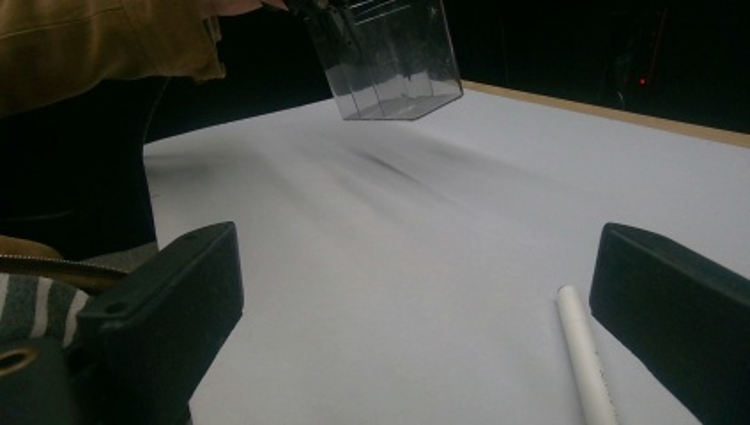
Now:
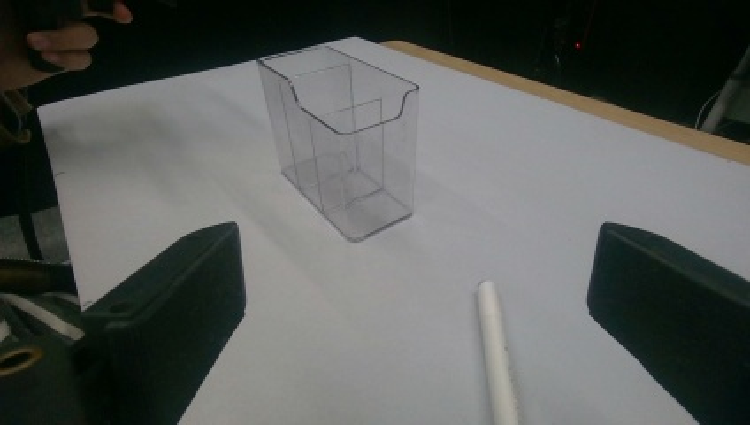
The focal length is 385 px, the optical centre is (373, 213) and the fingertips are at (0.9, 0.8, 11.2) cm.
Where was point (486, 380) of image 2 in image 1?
[575, 385]
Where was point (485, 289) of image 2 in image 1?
[566, 294]
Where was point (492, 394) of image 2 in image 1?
[584, 398]
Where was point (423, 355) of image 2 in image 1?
[501, 359]
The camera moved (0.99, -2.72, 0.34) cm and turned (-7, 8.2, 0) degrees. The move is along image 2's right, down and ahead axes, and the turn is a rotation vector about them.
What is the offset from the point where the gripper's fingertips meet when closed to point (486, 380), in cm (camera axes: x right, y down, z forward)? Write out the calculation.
Same point in image 1: (575, 385)
Lens distortion: small
With the camera's turn undone = (575, 385) rotated by (7, -8.2, 0) degrees = (502, 323)
Disparity in y = 323 − 380 = -57 px
Pixels from centre = 323 − 213 = 110 px
Depth = (focal length × move down − pixels from centre × move ahead) ÷ disparity = (385 × (-2.72) − 110 × 0.34) ÷ (-57) = (-1047.2 − 37.4) ÷ (-57) = -1084.6 ÷ (-57) = 19.0 cm
Right of the camera = (x − centre x) × depth ÷ focal length = (486 − 373) × 19.0 ÷ 385 = 5.6 cm
Down from the camera = (y − centre y) × depth ÷ focal length = (380 − 213) × 19.0 ÷ 385 = 8.2 cm
Offset = (right, down, depth) − fingertips = (5.6, 8.2, 19.0) − (0.9, 0.8, 11.2) = (4.7, 7.4, 7.8) cm
Between the fingers? no
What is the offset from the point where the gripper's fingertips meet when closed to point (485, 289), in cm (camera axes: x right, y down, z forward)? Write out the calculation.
Same point in image 1: (566, 294)
Lens distortion: small
With the camera's turn undone = (566, 294) rotated by (7, -8.2, 0) degrees = (499, 243)
Disparity in y = 243 − 289 = -46 px
Pixels from centre = 243 − 213 = 30 px
Depth = (focal length × move down − pixels from centre × move ahead) ÷ disparity = (385 × (-2.72) − 30 × 0.34) ÷ (-46) = (-1047.2 − 10.2) ÷ (-46) = -1057.4 ÷ (-46) = 23.0 cm
Right of the camera = (x − centre x) × depth ÷ focal length = (485 − 373) × 23.0 ÷ 385 = 6.7 cm
Down from the camera = (y − centre y) × depth ÷ focal length = (289 − 213) × 23.0 ÷ 385 = 4.5 cm
Offset = (right, down, depth) − fingertips = (6.7, 4.5, 23.0) − (0.9, 0.8, 11.2) = (5.8, 3.7, 11.8) cm
Between the fingers? no
